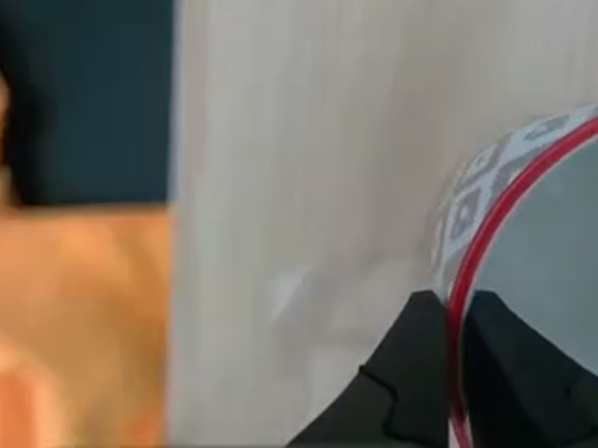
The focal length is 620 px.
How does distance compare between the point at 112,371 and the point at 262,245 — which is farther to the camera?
the point at 112,371

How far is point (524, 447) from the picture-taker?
0.063 metres

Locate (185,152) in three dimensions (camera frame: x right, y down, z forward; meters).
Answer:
(-0.034, -0.022, 0.199)

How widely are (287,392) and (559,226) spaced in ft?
0.387

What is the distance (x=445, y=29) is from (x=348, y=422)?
0.150 metres

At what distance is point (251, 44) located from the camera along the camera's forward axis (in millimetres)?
191

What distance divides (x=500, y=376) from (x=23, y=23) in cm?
23.6

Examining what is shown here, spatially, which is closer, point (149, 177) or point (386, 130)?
point (386, 130)

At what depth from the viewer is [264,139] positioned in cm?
19.5

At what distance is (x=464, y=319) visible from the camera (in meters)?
0.091

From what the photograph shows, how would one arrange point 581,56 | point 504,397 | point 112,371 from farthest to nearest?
point 112,371, point 581,56, point 504,397

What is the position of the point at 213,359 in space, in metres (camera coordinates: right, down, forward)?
(-0.027, 0.045, 0.210)

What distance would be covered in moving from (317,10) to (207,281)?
92 millimetres

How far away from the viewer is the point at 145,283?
246mm

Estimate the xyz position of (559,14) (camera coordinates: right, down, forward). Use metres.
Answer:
(0.080, -0.065, 0.178)

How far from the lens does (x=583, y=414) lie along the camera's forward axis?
0.196ft

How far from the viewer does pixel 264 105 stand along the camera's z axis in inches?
7.61

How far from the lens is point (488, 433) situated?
78 millimetres

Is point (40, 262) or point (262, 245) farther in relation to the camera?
point (40, 262)

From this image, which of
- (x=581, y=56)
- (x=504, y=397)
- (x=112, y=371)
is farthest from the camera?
(x=112, y=371)

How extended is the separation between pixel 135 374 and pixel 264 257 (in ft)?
0.238

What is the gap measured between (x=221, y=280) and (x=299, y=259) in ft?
0.085

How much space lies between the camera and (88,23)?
0.802 ft
